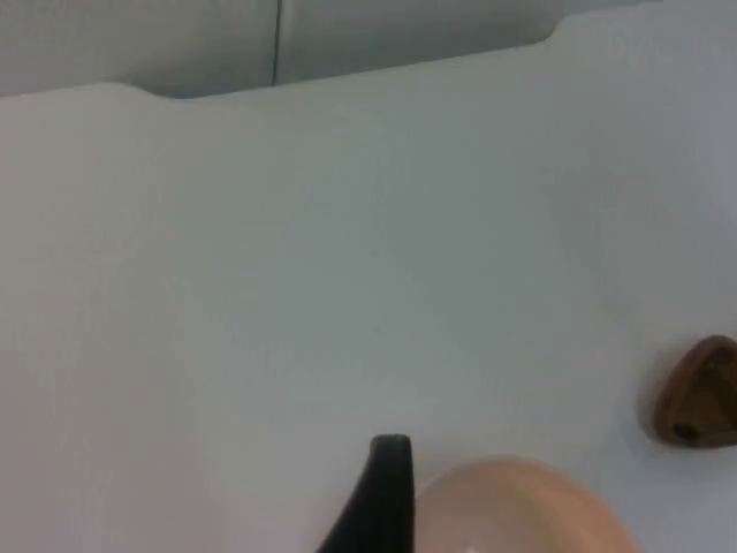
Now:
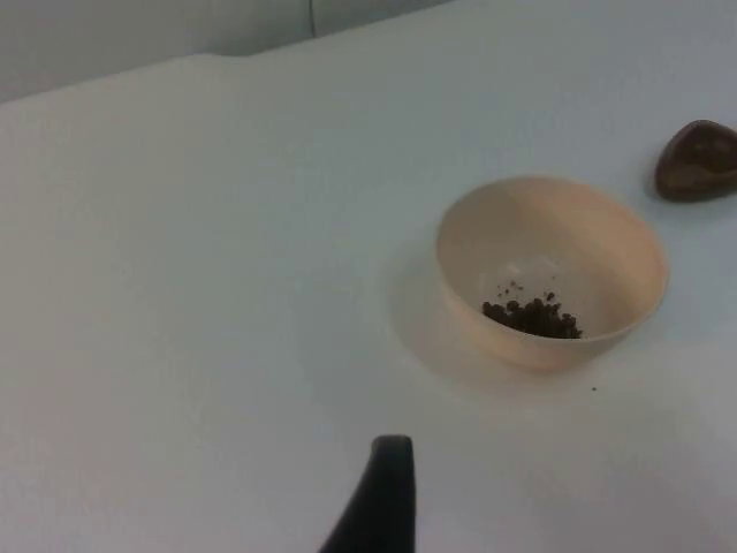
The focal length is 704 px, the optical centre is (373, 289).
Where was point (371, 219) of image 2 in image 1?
[302, 421]
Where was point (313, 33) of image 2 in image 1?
[272, 72]
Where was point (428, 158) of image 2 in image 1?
[389, 323]
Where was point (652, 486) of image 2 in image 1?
out of view
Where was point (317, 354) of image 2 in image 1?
out of view
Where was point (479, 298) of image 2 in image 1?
out of view
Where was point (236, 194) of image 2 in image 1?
[130, 352]
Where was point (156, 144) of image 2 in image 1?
[31, 245]
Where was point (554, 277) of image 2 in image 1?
out of view
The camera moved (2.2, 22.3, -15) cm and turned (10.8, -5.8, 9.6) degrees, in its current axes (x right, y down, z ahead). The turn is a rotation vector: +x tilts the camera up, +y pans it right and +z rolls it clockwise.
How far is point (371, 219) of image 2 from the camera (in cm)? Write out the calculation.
In image 1: (302, 421)
Lens distortion: small
Without the rotation = (302, 421) rotated by (-10.8, 5.8, -9.6) degrees = (407, 569)
Shift in y = 569 - 219 = 350 px
Pixels from centre = 569 - 289 = 280 px
Depth = (focal length * move down - pixels from centre * move ahead) / shift = (704 * 22.3 - 280 * (-15)) / 350 = (15699.2 - (-4200)) / 350 = 19899.2 / 350 = 56.9 cm
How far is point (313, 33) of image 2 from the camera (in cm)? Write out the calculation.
In image 1: (272, 72)
Lens distortion: small
Without the rotation = (272, 72) rotated by (-10.8, 5.8, -9.6) degrees = (324, 225)
Shift in y = 225 - 33 = 192 px
Pixels from centre = 225 - 289 = -64 px
Depth = (focal length * move down - pixels from centre * move ahead) / shift = (704 * 22.3 - (-64) * (-15)) / 192 = (15699.2 - 960) / 192 = 14739.2 / 192 = 76.8 cm
